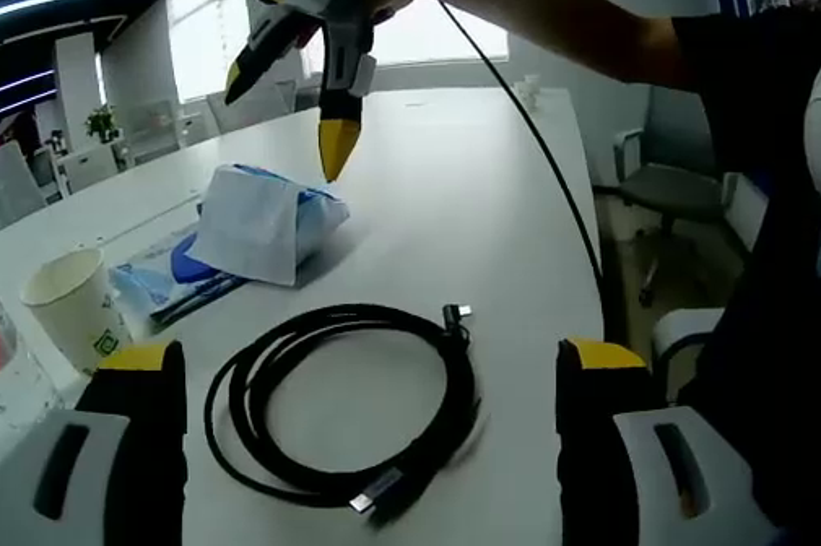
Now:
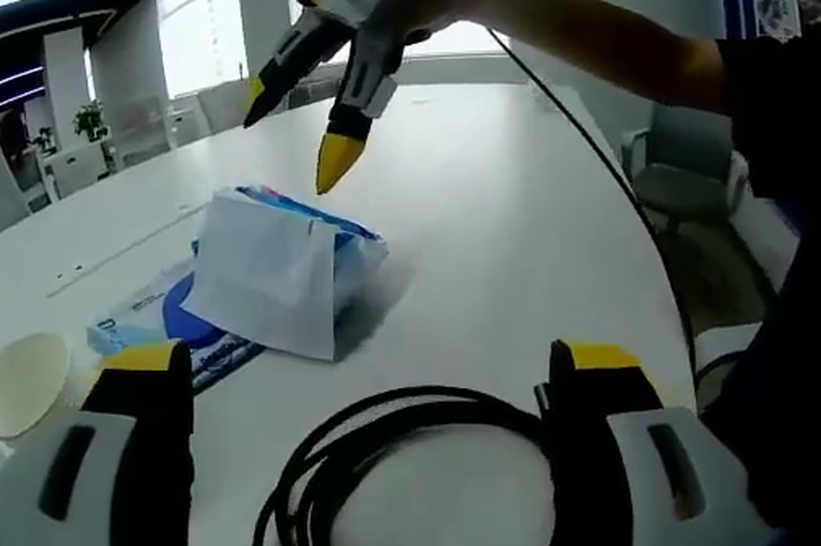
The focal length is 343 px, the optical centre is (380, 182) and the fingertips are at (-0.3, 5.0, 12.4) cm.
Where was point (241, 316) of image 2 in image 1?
[230, 257]
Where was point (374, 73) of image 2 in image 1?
[352, 55]
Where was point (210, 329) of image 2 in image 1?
[207, 268]
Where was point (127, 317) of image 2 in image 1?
[141, 263]
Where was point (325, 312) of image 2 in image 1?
[289, 250]
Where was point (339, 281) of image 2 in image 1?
[302, 229]
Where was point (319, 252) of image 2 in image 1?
[287, 205]
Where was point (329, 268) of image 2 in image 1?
[293, 216]
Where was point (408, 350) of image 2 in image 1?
[353, 282]
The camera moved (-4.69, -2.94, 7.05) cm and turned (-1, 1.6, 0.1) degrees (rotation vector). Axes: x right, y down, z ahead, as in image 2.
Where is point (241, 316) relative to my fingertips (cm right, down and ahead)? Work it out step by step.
In image 1: (230, 257)
Lens distortion: too large to triangulate
Depth ≈ 21.1 cm
Right of the camera ≈ -9.7 cm
Down from the camera ≈ 9.2 cm
From the fingertips = (right, down, depth) - fingertips = (-9.7, 9.2, 21.1) - (-0.3, 5.0, 12.4) = (-9.4, 4.2, 8.7) cm
Would closing now pinch that exact spot? no
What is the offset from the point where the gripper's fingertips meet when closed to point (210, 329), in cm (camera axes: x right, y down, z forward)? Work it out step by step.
In image 1: (207, 268)
Lens distortion: too large to triangulate
Depth ≈ 21.0 cm
Right of the camera ≈ -12.3 cm
Down from the camera ≈ 10.6 cm
From the fingertips = (right, down, depth) - fingertips = (-12.3, 10.6, 21.0) - (-0.3, 5.0, 12.4) = (-12.0, 5.6, 8.6) cm
Would closing now pinch that exact spot? no
